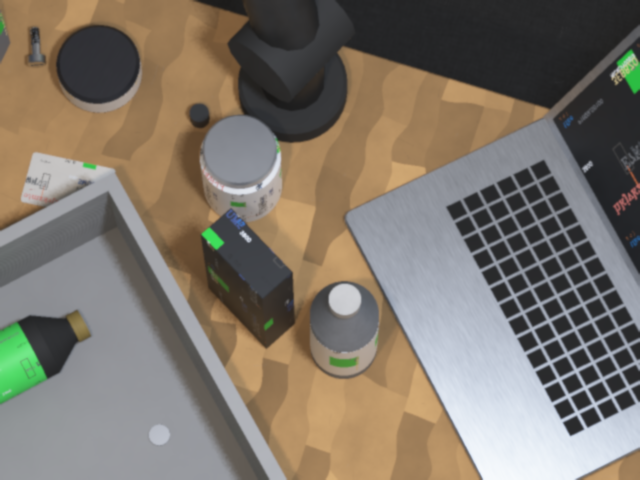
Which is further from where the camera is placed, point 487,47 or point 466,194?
point 487,47

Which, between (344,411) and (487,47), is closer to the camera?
(344,411)

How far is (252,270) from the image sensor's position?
2523mm

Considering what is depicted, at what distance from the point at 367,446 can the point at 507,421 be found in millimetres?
139

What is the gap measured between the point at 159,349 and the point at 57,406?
115mm

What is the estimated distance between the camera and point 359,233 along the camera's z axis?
271.4 cm

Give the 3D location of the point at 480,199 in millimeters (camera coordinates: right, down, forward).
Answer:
(161, -41, 2723)

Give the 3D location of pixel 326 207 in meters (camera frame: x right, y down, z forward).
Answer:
(0.007, -0.033, 2.734)

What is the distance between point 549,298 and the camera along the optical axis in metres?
2.69

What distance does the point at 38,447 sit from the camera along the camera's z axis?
2.66 metres

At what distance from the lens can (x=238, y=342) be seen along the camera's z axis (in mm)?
2694

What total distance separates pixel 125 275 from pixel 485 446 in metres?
0.40

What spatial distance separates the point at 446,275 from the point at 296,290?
0.492 feet

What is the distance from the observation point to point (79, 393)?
2.68 m

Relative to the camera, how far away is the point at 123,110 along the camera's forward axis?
2.77m

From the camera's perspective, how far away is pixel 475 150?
2.74 metres

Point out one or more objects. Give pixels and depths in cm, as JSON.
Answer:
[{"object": "card", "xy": [58, 178], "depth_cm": 274.3}, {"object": "bottle", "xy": [36, 350], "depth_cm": 262.5}]
